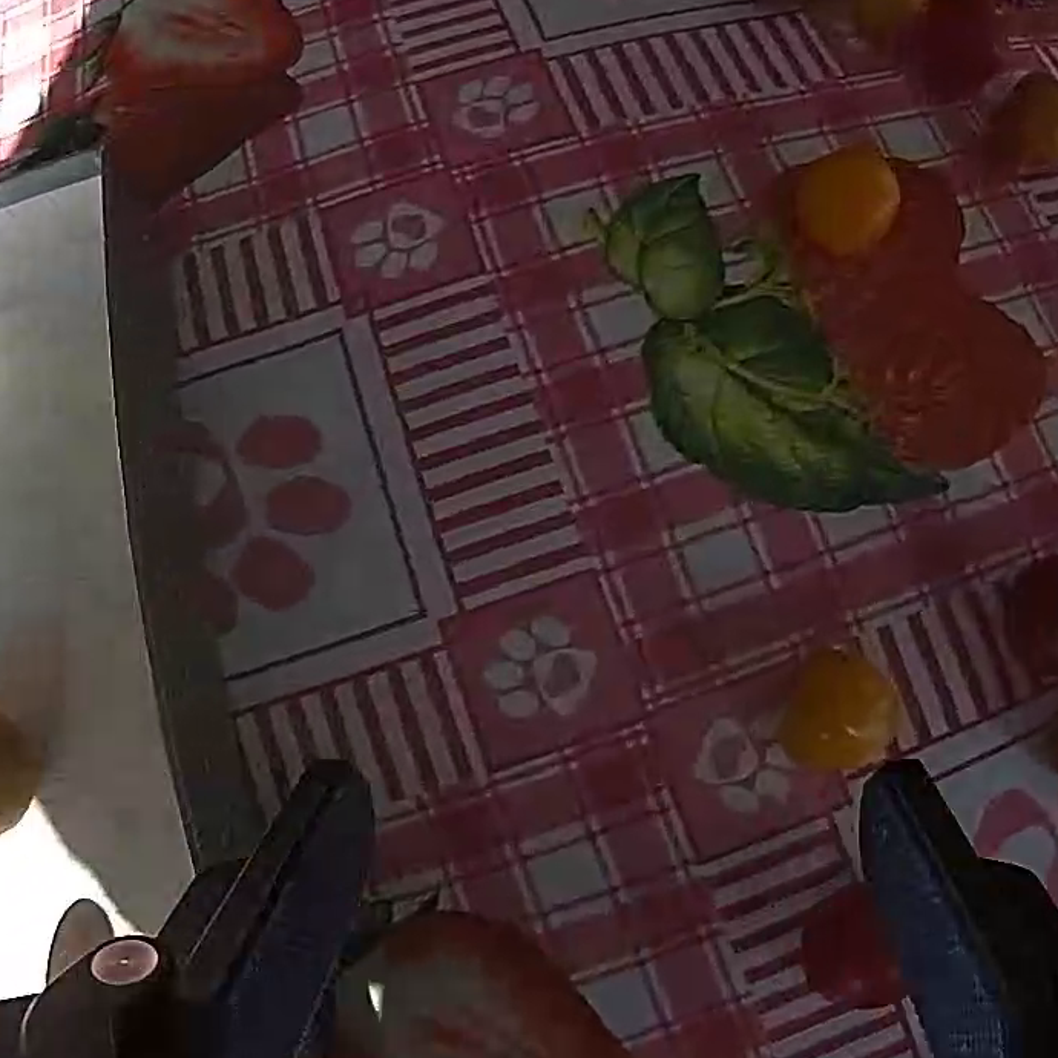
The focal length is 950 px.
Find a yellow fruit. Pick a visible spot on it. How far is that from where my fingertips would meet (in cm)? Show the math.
Where the fingertips would meet: pixel (612, 775), depth ≈ 13.1 cm
Yellow fruit: pixel (839, 712), depth ≈ 15.1 cm
Ahead = object depth − fingertip depth = 15.1 − 13.1 = 2.0 cm
Right of the fingertips ≈ 3.7 cm
Down from the fingertips ≈ -0.5 cm
Straight-line distance = √(ahead² + right² + down²) = √(2.0² + 3.7² + (-0.5)²) = 4.2 cm
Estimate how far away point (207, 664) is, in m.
0.15
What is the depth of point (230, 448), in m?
0.17
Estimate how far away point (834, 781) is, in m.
0.16
